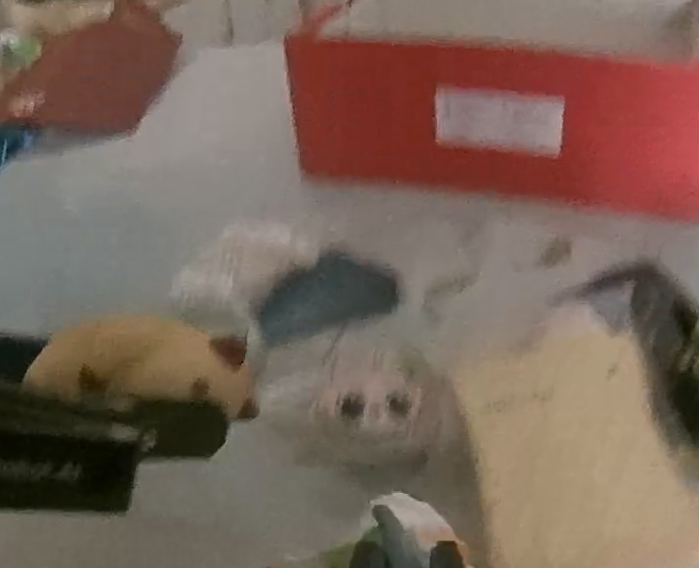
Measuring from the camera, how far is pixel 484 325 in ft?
1.23

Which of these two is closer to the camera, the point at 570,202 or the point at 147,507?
the point at 147,507

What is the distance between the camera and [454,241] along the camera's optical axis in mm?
438

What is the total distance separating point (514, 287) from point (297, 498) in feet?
0.58

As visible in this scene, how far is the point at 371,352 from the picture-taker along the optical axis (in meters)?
0.36

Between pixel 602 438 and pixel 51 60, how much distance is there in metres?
0.68

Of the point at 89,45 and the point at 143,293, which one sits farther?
the point at 89,45

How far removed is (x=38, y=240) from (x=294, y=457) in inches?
11.90

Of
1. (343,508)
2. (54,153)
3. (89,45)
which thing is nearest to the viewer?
(343,508)

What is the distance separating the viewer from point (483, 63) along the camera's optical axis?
42.0 cm

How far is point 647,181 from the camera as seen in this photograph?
42.9 centimetres

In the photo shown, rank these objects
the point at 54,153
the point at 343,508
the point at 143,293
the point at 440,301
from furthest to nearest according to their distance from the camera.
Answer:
1. the point at 54,153
2. the point at 143,293
3. the point at 440,301
4. the point at 343,508

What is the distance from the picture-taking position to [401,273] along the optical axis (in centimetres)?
41.8

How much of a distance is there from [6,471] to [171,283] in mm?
303

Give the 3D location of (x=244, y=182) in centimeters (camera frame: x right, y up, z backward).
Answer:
(-7.7, 7.6, -53.1)

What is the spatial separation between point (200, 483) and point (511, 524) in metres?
0.14

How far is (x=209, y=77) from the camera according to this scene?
0.74 m

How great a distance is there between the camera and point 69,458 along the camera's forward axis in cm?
14.9

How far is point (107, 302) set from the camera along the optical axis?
42.8cm

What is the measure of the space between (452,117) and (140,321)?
0.920 feet

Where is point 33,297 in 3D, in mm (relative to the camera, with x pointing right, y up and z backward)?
(-206, -3, -444)

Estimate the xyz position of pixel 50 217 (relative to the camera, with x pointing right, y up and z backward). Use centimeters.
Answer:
(-23.2, 5.7, -53.1)
